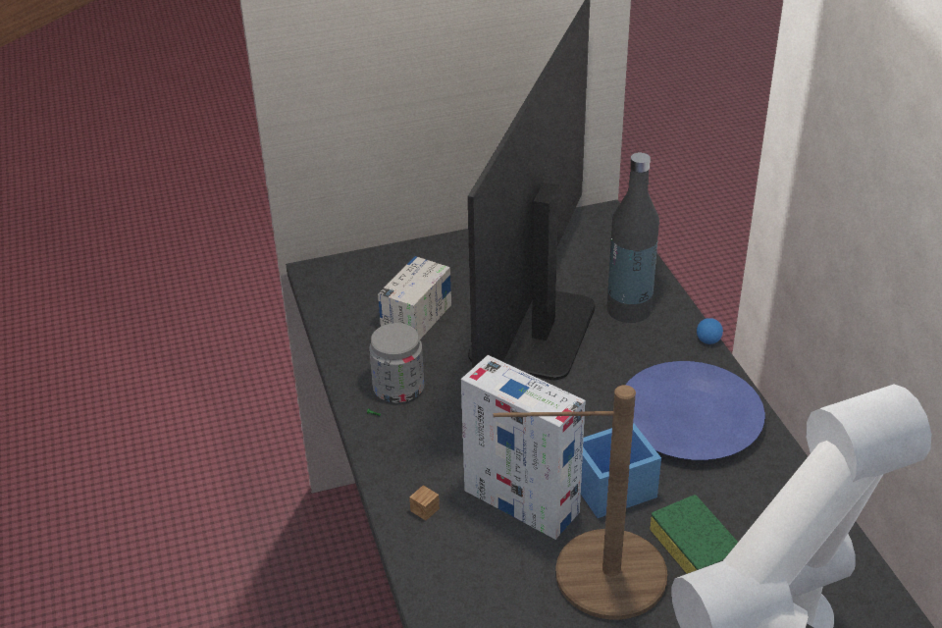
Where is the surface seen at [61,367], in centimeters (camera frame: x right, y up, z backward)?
(-98.5, -12.9, -299.4)

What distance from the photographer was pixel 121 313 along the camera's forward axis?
3153mm

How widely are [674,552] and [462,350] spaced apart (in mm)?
534

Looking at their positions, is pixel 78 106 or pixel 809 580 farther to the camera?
pixel 78 106

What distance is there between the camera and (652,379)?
77.43 inches

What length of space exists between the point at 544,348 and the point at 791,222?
652 mm

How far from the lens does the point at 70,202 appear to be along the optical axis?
140.15 inches

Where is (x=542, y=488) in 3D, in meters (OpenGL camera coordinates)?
(0.096, -0.236, -1.687)

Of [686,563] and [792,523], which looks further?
[686,563]

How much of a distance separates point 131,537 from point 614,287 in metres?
1.174

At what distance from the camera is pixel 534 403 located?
1630 mm

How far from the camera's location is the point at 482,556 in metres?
1.710

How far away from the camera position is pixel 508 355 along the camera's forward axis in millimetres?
2026

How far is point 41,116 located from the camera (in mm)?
3956

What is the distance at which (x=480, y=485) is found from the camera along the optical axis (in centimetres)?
177.4

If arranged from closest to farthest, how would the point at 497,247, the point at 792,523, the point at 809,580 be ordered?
the point at 792,523
the point at 809,580
the point at 497,247

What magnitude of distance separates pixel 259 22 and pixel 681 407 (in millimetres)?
904

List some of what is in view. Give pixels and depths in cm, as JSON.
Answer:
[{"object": "box", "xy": [416, 295], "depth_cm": 203.7}, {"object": "jar", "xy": [396, 362], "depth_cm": 190.1}]
